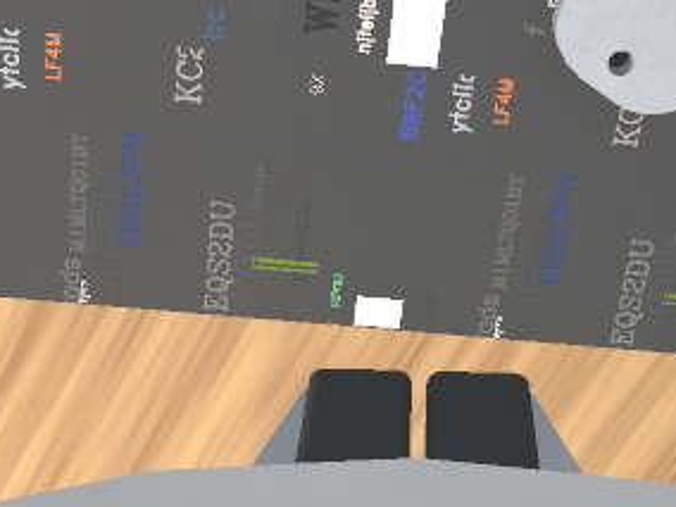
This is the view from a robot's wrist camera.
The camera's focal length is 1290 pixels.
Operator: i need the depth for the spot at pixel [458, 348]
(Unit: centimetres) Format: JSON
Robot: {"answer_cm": 23.4}
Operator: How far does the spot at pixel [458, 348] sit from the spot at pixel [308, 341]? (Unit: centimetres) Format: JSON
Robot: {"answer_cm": 2.7}
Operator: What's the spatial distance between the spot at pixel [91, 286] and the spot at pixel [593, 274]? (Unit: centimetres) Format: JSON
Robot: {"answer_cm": 8.2}
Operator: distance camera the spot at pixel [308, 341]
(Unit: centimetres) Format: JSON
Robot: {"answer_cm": 23.4}
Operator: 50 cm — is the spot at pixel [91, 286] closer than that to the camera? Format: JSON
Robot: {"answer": true}
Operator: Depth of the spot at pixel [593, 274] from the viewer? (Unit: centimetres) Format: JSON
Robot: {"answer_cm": 21.0}
